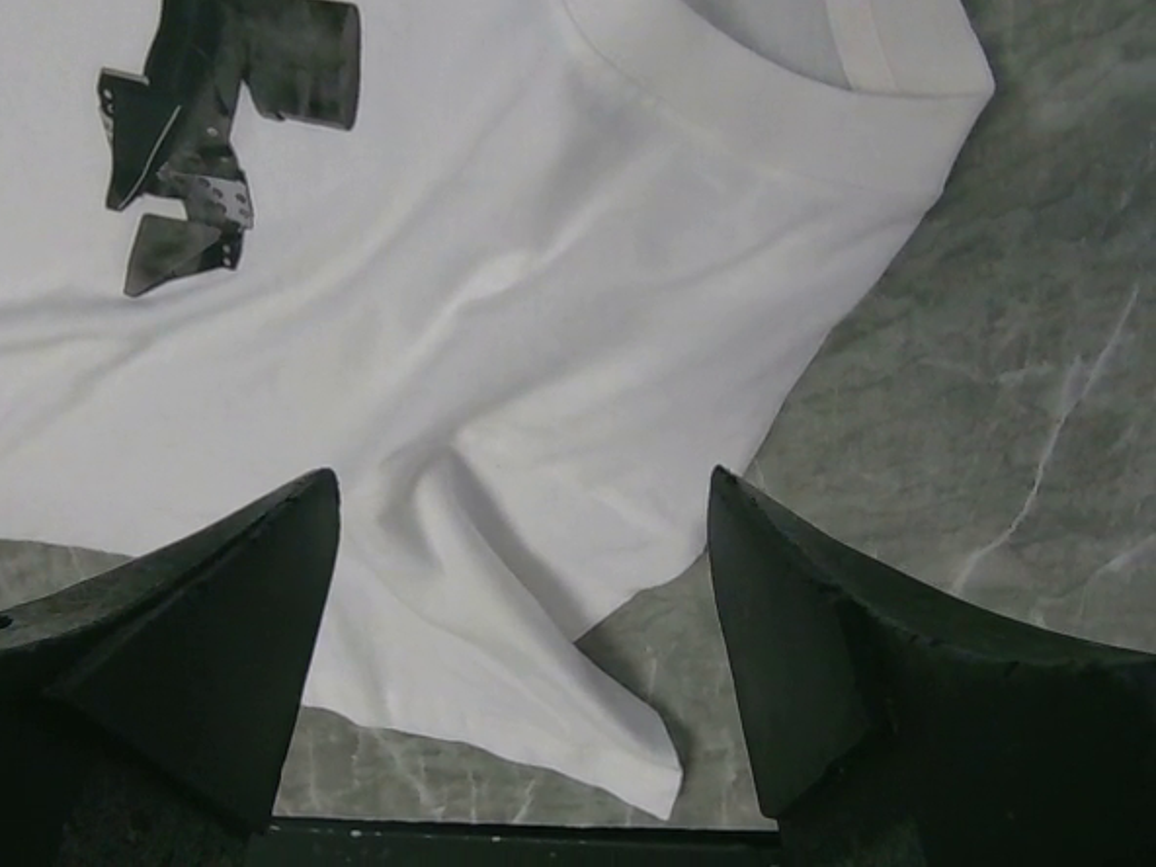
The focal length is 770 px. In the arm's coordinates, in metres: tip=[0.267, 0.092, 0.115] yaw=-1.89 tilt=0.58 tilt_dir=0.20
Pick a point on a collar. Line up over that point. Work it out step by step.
Collar: at (766, 116)
Where the gripper would land: (635, 336)
Gap right in the picture ~ 0.033 m
Gap up in the picture ~ 0.066 m
Picture right, in the arm's axes = (cos(yaw), sin(yaw)) = (cos(-1.89), sin(-1.89)) = (-0.314, -0.949)
Picture up, in the arm's axes = (-sin(yaw), cos(yaw)) = (0.949, -0.314)
Move = gap right * picture right + gap up * picture up = 0.033 * (-0.314, -0.949) + 0.066 * (0.949, -0.314) = (0.052, -0.052) m
New position = tip + move = (0.267, 0.092) + (0.052, -0.052) = (0.319, 0.040) m
Length of the move = sqrt(0.052**2 + (-0.052)**2) = 0.074 m
Lined up before moving (within 0.02 m)? 0.074 >= 0.02, so no
